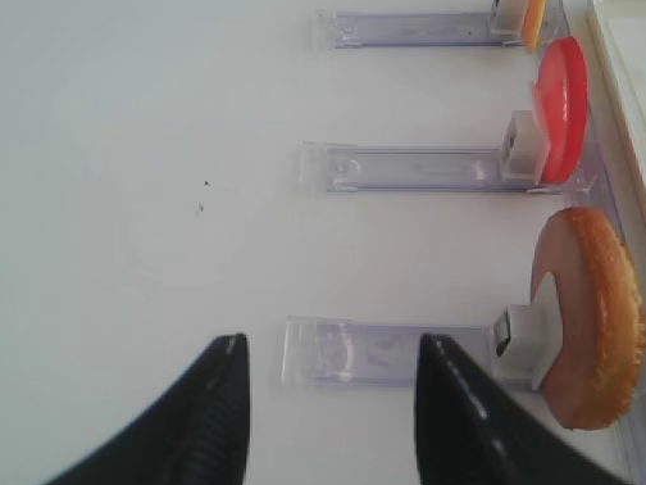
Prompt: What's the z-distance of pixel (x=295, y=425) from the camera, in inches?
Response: 11.3 inches

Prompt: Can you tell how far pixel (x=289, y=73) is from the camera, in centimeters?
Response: 39.5 centimeters

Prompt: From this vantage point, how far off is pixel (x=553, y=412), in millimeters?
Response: 250 millimeters

